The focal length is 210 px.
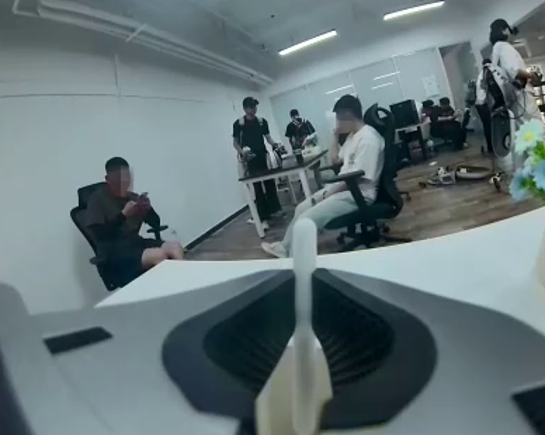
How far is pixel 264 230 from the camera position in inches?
112.05

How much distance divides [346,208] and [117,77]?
9.825 ft

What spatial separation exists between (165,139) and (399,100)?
459.5 centimetres

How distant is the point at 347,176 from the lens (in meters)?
1.09

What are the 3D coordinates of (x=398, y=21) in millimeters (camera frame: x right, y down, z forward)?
(2668, -4160, 2822)

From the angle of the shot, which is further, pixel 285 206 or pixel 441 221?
pixel 285 206

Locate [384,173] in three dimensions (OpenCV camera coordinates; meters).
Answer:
(0.668, -0.246, 1.143)

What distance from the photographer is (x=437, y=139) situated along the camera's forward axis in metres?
3.37

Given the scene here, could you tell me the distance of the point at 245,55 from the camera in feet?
13.14

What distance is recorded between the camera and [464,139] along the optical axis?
290.2 centimetres

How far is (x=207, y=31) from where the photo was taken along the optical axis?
299.1 cm

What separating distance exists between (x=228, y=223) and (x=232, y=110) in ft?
7.58

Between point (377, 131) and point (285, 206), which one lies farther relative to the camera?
point (285, 206)

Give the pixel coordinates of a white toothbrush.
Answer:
(304,293)

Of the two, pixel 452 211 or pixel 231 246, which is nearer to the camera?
pixel 452 211

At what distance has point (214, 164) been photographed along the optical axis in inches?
139.22

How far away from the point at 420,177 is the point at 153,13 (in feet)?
15.27

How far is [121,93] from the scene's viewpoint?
6.898ft
